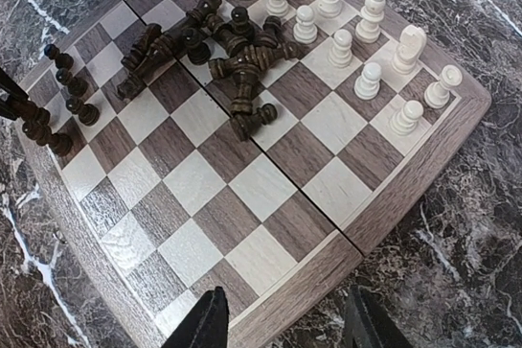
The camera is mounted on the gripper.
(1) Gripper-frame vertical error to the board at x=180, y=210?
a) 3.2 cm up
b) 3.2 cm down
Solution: b) 3.2 cm down
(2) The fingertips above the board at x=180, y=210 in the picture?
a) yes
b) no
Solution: b) no
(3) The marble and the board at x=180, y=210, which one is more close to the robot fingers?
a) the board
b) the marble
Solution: a) the board
